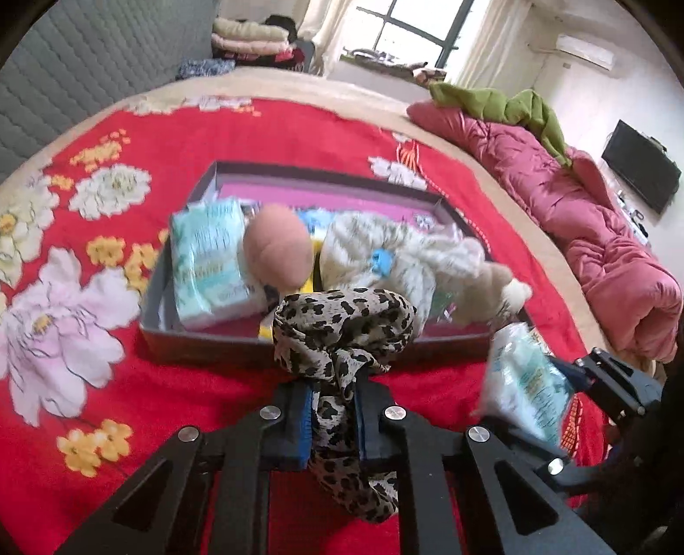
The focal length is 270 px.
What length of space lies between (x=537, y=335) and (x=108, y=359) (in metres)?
0.360

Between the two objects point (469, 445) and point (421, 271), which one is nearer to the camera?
point (469, 445)

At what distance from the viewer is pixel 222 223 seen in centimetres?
15.1

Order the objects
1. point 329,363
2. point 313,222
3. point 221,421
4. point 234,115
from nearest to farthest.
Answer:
1. point 329,363
2. point 221,421
3. point 313,222
4. point 234,115

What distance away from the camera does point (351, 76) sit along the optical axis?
2152 millimetres

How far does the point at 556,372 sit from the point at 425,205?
0.288 m

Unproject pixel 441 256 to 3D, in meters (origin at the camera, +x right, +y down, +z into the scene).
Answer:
(0.060, -0.013, 0.155)

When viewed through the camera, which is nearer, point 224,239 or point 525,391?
point 525,391

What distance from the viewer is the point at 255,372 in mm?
141

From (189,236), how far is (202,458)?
0.412ft

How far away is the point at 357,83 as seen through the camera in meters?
2.216

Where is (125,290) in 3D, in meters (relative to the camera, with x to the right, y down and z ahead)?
(-0.153, 0.007, 0.146)

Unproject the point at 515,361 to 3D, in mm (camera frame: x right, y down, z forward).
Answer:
(85, 40, 108)

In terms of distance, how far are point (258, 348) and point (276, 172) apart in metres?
0.226

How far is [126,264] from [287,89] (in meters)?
0.913

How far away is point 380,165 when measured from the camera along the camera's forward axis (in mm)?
419

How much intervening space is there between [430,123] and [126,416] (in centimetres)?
114.7

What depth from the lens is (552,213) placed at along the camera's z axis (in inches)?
23.60

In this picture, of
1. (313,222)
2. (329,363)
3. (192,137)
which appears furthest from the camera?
(192,137)

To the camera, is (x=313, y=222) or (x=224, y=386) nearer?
(x=224, y=386)

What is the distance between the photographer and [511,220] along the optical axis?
525 millimetres

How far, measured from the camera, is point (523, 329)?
12.0cm

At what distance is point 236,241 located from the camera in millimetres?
149
